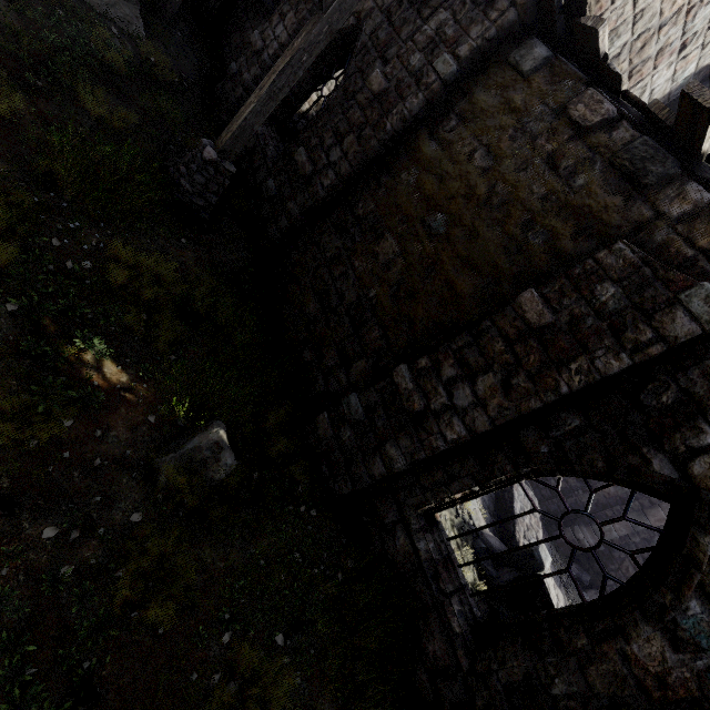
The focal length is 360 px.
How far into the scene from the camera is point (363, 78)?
23.9 ft

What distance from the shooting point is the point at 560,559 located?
14461 mm

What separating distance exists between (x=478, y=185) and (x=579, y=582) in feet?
53.3

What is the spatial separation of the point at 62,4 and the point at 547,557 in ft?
49.3

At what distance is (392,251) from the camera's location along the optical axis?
20.5ft

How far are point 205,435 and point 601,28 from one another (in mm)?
7309

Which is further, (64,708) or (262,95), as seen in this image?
(262,95)

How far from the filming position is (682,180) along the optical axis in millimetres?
4145

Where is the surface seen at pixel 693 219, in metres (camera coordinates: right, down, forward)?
(3.84, -1.54, 4.03)

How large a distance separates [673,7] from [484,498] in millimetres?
11930

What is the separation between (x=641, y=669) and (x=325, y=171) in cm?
840

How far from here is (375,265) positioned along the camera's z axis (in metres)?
6.36

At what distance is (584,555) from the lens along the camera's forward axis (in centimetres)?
1527

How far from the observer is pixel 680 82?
26.1 feet

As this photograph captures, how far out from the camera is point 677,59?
7.39 meters

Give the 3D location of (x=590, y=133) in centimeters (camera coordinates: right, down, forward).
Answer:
(317, -298, 478)

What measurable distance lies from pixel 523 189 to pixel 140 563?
663cm

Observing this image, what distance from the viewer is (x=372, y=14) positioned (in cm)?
745

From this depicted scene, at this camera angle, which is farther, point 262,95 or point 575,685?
point 262,95

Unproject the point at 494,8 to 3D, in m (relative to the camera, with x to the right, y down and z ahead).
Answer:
(2.18, -5.44, 5.57)

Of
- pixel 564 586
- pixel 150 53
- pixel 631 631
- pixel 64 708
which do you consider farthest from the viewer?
pixel 564 586

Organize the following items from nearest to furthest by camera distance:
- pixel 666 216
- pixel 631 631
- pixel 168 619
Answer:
pixel 168 619
pixel 631 631
pixel 666 216
